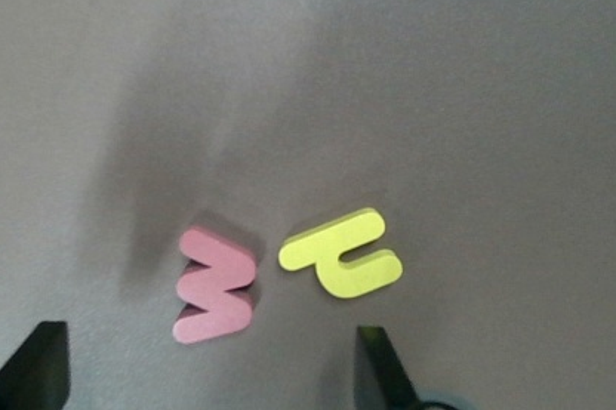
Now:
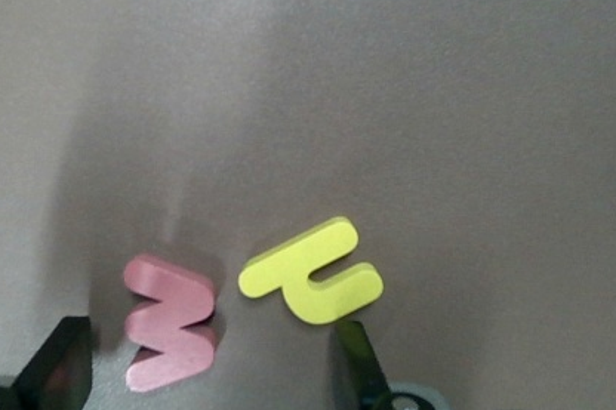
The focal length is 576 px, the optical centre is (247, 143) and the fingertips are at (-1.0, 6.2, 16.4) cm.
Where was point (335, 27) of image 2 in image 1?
[381, 43]
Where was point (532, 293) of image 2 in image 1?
[529, 289]
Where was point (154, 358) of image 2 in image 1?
[199, 315]
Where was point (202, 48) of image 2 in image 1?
[263, 50]
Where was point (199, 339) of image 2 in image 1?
[240, 302]
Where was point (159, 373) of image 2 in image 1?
[202, 329]
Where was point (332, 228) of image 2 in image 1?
[363, 217]
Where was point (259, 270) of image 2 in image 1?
[297, 247]
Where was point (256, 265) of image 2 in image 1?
[295, 243]
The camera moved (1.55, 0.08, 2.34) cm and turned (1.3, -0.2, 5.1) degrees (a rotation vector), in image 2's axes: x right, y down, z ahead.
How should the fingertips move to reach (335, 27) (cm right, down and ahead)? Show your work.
Same point in image 1: (381, 43)
Lens distortion: small
With the camera's turn undone = (381, 43) rotated by (-1.3, 0.2, -5.1) degrees = (374, 45)
Shift in x = 374 - 335 = 39 px
Pixels from centre = 374 - 247 = 127 px
Depth = (focal length · move right - pixels from centre · move ahead) / shift = (576 · 1.55 - 127 · 2.34) / 39 = (892.8 - 297.18) / 39 = 595.62 / 39 = 15.3 cm
Right of the camera = (x - centre x) · depth / focal length = (335 - 247) · 15.3 / 576 = 2.3 cm
Down from the camera = (y - centre y) · depth / focal length = (27 - 143) · 15.3 / 576 = -3.1 cm
From the fingertips = (right, down, depth) - fingertips = (2.3, -3.1, 15.3) - (-1.0, 6.2, 16.4) = (3.3, -9.3, -1.1) cm
Between the fingers? no
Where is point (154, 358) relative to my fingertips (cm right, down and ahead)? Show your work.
Same point in image 1: (199, 315)
Lens distortion: small
With the camera's turn undone = (199, 315) rotated by (-1.3, 0.2, -5.1) degrees = (217, 333)
Shift in x = 217 - 154 = 63 px
Pixels from centre = 217 - 247 = -30 px
Depth = (focal length · move right - pixels from centre · move ahead) / shift = (576 · 1.55 - (-30) · 2.34) / 63 = (892.8 - (-70.2)) / 63 = 963 / 63 = 15.3 cm
Right of the camera = (x - centre x) · depth / focal length = (154 - 247) · 15.3 / 576 = -2.5 cm
Down from the camera = (y - centre y) · depth / focal length = (358 - 143) · 15.3 / 576 = 5.7 cm
From the fingertips = (right, down, depth) - fingertips = (-2.5, 5.7, 15.3) - (-1.0, 6.2, 16.4) = (-1.5, -0.5, -1.1) cm
Between the fingers? yes
